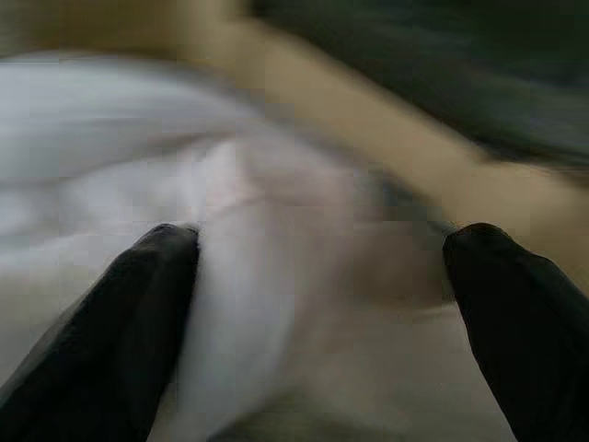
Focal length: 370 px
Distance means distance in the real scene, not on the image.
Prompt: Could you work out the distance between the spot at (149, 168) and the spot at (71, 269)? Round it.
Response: 0.04 metres

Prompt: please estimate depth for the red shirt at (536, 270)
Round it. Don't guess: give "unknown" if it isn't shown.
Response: unknown

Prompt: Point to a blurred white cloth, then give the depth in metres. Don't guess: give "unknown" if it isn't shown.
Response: (259, 203), 0.08 metres

